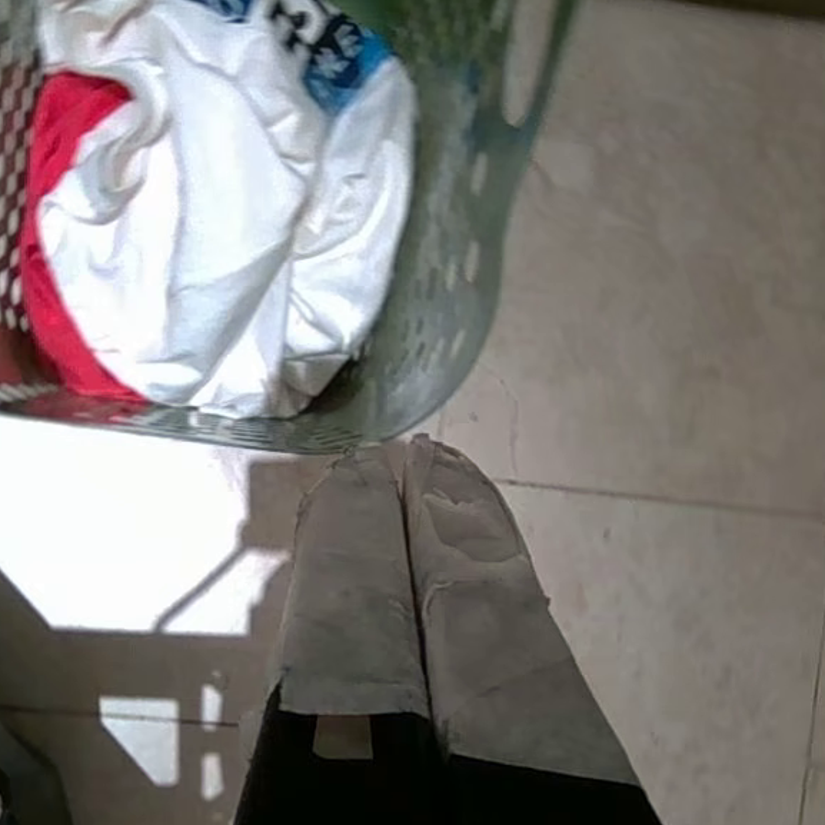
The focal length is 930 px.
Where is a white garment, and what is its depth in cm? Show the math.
Position in the image: (226, 208)
Endpoints: (40, 202), (408, 202)
Apparent size = 408 − 40 = 368 px
True size ≈ 22.1 cm
Depth = focal length × true size ÷ apparent size = 930 × 22.1 ÷ 368 = 55.9 cm
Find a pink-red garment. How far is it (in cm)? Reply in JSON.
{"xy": [80, 97], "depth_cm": 55.4}
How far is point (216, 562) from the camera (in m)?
0.713
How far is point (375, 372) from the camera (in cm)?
60.0
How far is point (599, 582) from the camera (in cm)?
74.8
